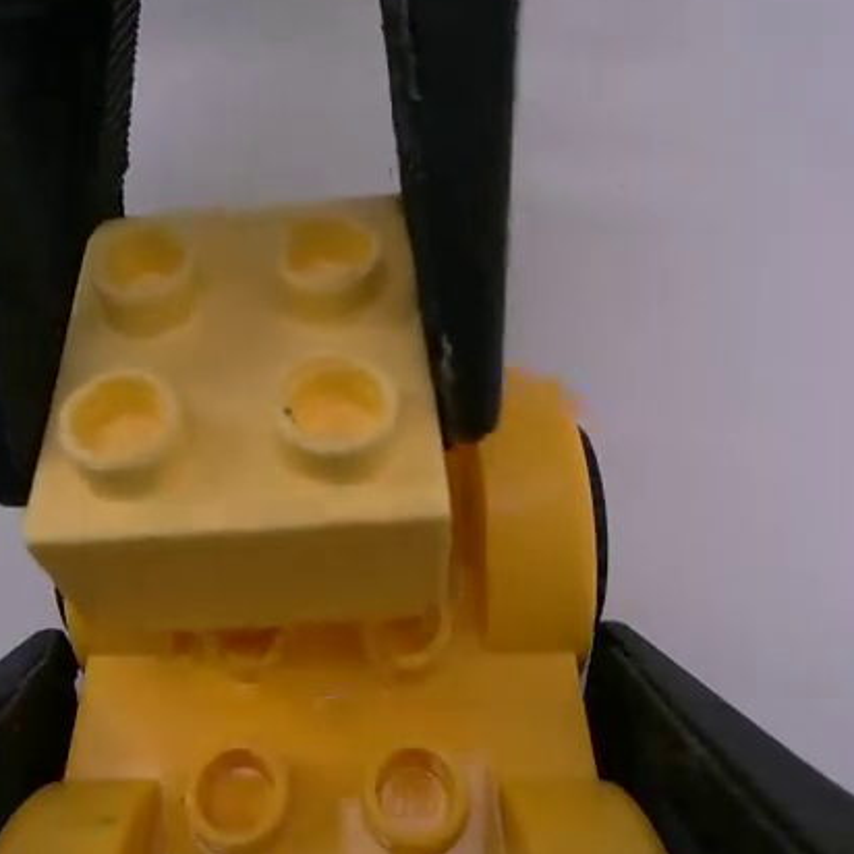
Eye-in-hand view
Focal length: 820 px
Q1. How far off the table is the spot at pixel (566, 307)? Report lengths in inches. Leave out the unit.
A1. 0.0

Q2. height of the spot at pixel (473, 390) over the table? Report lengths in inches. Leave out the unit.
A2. 2.0

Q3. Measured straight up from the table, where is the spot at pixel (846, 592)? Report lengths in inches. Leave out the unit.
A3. 0.0

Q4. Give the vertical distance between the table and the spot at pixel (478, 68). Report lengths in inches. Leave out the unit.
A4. 2.8

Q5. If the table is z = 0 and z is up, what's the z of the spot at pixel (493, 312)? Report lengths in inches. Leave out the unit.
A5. 2.2

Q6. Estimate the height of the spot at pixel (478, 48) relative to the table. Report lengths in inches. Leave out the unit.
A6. 2.9

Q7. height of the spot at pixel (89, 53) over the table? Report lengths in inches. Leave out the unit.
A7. 2.2

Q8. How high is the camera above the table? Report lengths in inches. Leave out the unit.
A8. 4.1

